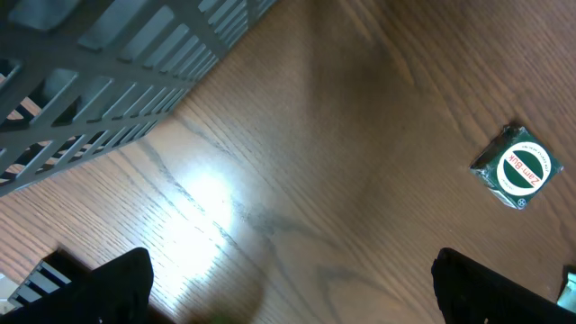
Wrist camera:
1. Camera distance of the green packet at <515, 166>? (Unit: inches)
11.9 in
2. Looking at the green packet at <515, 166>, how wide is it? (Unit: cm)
6.9 cm
